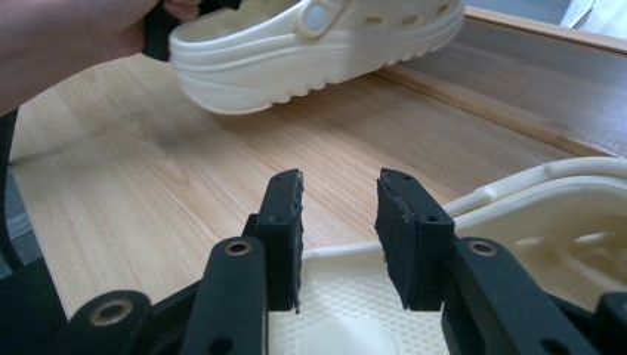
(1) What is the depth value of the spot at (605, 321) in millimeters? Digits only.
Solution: 56
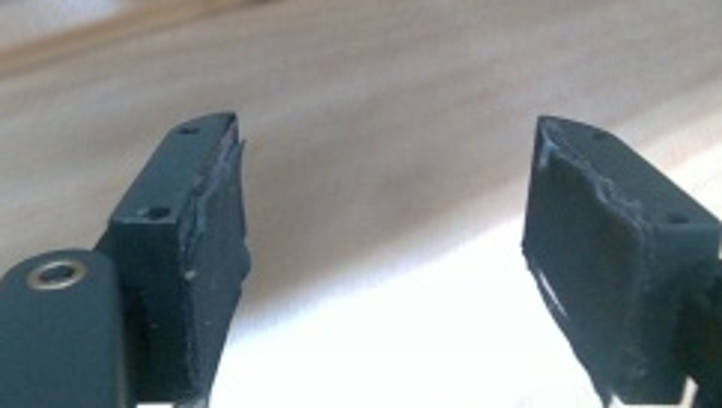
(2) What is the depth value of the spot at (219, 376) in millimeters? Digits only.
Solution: 145
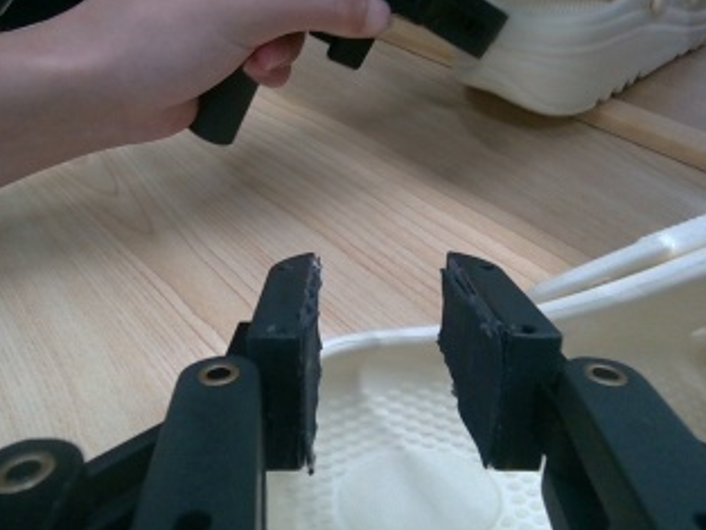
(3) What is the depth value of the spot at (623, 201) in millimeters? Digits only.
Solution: 244
